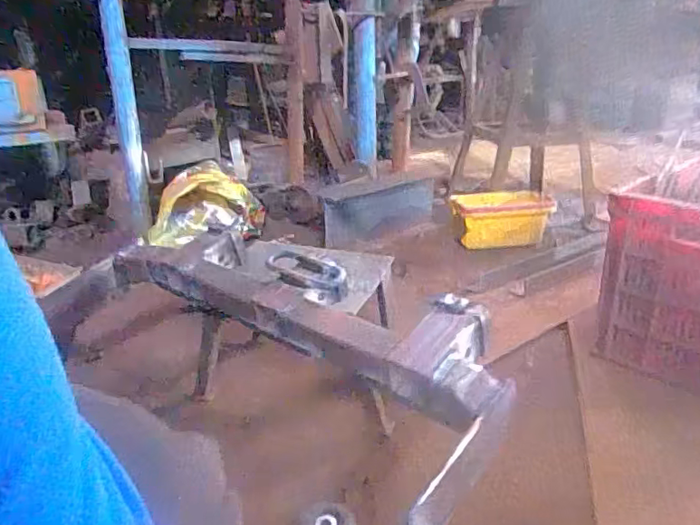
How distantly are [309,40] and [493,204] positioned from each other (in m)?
0.88

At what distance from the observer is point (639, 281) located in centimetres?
103.2

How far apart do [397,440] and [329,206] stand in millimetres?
919

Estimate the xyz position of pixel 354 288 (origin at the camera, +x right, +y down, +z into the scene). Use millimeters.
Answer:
(8, 45, 945)

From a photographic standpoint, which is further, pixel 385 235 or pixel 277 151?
pixel 277 151

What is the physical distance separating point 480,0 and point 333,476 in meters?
1.87

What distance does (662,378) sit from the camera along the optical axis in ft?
3.29

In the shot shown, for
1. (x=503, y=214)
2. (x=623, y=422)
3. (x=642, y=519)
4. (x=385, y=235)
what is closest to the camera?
(x=642, y=519)

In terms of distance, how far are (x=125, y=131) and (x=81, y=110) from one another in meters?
0.32

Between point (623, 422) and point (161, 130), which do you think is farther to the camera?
point (161, 130)

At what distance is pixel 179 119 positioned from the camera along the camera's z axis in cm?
223.0

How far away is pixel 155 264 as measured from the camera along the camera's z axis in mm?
896

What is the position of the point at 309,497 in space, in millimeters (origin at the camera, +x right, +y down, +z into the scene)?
(-61, 350, 806)

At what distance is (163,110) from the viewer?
2214 mm

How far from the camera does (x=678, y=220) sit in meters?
0.97

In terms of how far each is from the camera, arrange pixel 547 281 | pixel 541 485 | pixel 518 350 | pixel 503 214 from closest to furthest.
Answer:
pixel 541 485, pixel 518 350, pixel 547 281, pixel 503 214

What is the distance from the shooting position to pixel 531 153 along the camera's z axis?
2552 millimetres

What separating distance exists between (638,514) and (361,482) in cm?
38.8

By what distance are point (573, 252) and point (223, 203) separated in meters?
1.10

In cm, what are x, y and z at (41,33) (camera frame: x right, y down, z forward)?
(-94.0, -69.6, 163.9)

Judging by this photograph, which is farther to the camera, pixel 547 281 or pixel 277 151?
pixel 277 151

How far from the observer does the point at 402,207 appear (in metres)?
1.78

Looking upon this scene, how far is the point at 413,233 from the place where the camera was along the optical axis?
1.88m
